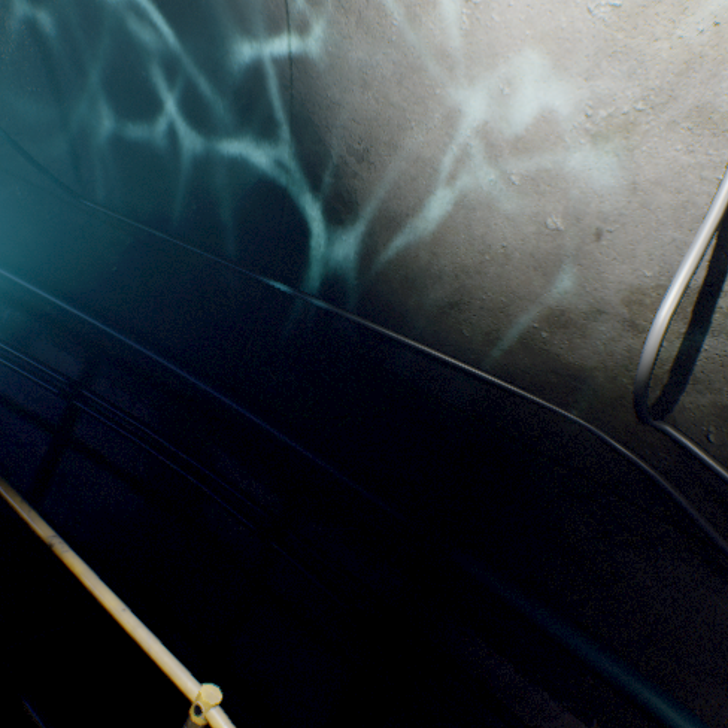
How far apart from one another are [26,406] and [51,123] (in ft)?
6.26

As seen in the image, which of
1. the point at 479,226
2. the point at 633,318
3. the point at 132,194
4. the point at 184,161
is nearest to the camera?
the point at 633,318

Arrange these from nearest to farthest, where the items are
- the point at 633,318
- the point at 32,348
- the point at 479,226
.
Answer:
the point at 633,318
the point at 479,226
the point at 32,348

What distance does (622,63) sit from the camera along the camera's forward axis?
1595 millimetres

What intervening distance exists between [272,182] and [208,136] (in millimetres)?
450

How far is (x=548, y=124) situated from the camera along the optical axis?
181cm

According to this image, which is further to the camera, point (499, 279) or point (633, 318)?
point (499, 279)

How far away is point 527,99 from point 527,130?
0.10 meters

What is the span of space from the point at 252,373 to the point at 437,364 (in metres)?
1.18

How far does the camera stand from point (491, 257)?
7.13 ft

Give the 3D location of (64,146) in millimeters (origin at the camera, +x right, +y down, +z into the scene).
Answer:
(-1927, -1393, 2945)

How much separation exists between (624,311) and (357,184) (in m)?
1.31

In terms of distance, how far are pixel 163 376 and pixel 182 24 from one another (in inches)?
77.1

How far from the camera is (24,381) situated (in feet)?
10.5

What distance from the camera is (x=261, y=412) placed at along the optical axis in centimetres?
279

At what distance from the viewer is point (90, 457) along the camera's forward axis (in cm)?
315

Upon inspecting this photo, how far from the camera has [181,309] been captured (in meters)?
3.02

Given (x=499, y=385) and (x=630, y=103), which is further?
(x=499, y=385)

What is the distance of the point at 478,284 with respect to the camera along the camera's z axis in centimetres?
224

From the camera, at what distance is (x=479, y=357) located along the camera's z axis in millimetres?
2338

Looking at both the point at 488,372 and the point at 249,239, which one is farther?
the point at 249,239

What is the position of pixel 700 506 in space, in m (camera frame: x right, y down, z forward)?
(1.26, 0.54, 1.91)

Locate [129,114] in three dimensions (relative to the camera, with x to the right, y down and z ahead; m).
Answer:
(-1.39, -1.47, 2.73)
